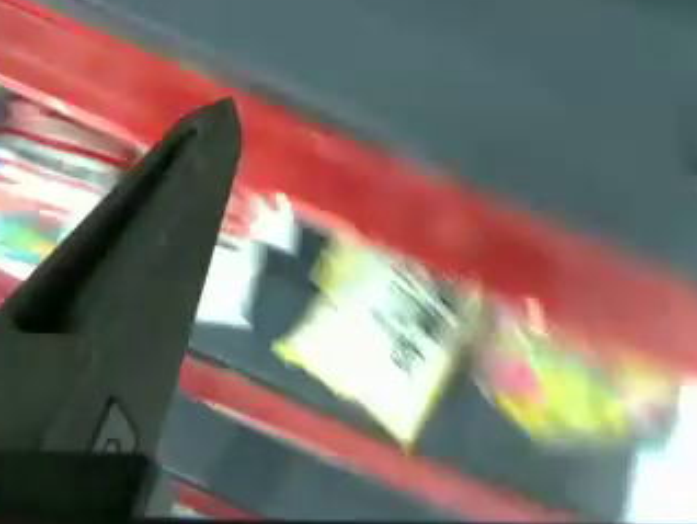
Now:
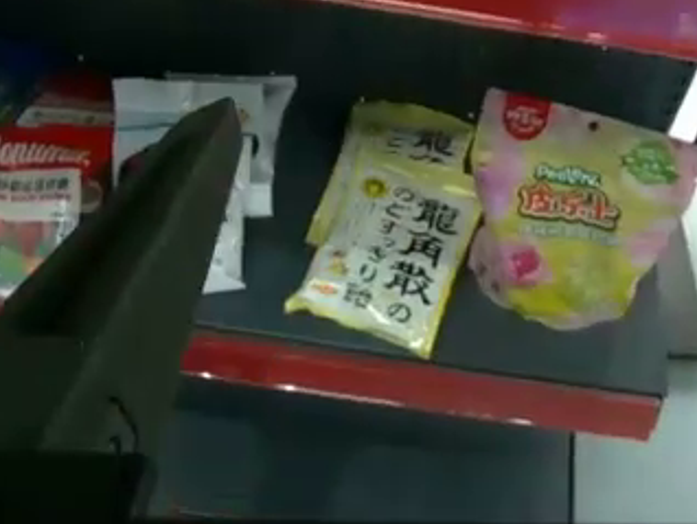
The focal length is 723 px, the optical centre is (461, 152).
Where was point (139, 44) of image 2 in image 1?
hidden
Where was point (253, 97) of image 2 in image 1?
hidden
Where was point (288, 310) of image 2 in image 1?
[281, 357]
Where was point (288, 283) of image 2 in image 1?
[287, 328]
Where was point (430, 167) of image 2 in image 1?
hidden
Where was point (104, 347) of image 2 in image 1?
on the gripper
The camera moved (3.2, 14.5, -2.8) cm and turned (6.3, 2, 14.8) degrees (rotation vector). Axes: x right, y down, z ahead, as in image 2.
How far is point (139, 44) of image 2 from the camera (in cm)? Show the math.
Same point in image 1: hidden, so can't triangulate
Depth ≈ 77.9 cm
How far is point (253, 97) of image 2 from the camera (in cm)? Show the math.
Same point in image 1: hidden, so can't triangulate
Depth ≈ 71.0 cm
